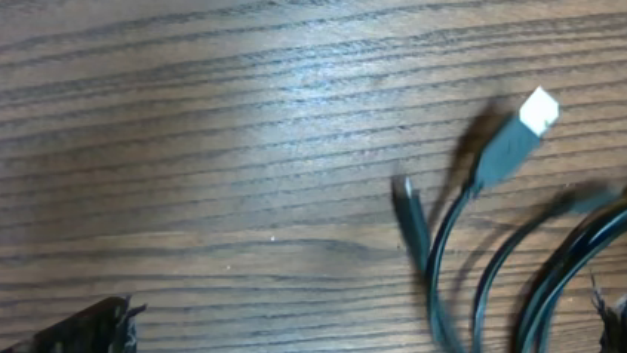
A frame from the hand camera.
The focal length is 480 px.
What distance separates the spot at pixel x=620, y=11 from the spot at pixel x=39, y=42?
[A] 23.6 centimeters
[B] 47.2 centimeters
[A] 23.6 centimeters

How far off is the spot at pixel x=39, y=42 from whoever took this picture?
[A] 9.7 centimeters
[B] 29.8 centimeters
[C] 17.0 centimeters
[C] 17.0 centimeters

Let me know the depth of the spot at pixel x=248, y=64.
[A] 18.1 centimeters
[B] 4.4 centimeters
[C] 8.9 centimeters
[A] 18.1 centimeters

Please determine how far apart the spot at pixel x=248, y=64 and the spot at pixel x=111, y=152 are.
[A] 0.9 centimeters
[B] 3.1 centimeters
[C] 5.7 centimeters
[D] 1.7 centimeters
[C] 5.7 centimeters

I'd like the distance from the camera to the spot at pixel x=620, y=11.
[A] 54.0 centimeters
[B] 20.3 centimeters
[C] 33.1 centimeters
[B] 20.3 centimeters

what is distance of the spot at pixel x=196, y=103 to the camera
[A] 34.8 centimeters
[B] 18.0 centimeters
[B] 18.0 centimeters

Give the 3D distance separating the spot at pixel x=248, y=327 and the spot at pixel x=196, y=103.
[A] 8.8 centimeters
[B] 6.2 centimeters
[C] 12.7 centimeters
[A] 8.8 centimeters

